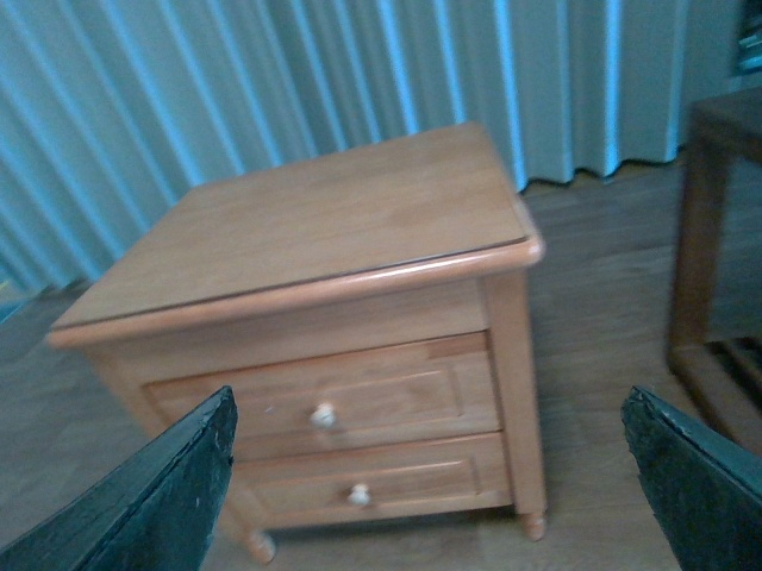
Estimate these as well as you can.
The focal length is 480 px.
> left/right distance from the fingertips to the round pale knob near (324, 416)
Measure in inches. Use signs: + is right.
-2.8
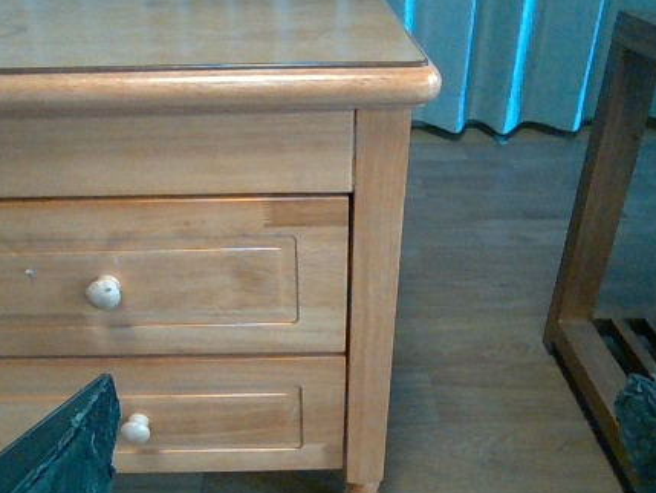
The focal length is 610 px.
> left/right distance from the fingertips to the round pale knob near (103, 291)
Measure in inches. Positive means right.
-6.4
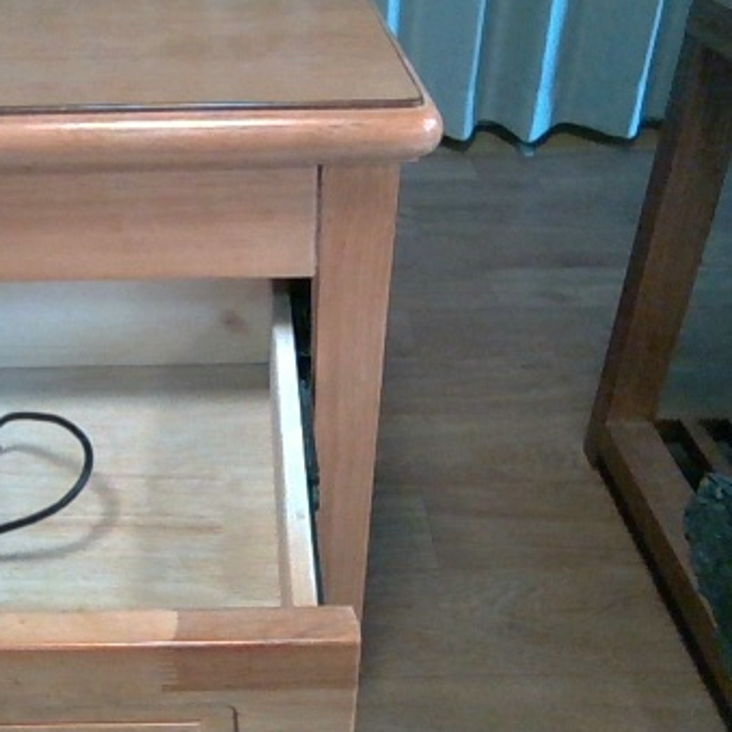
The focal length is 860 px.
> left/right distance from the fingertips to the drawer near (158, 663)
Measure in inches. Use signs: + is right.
-1.4
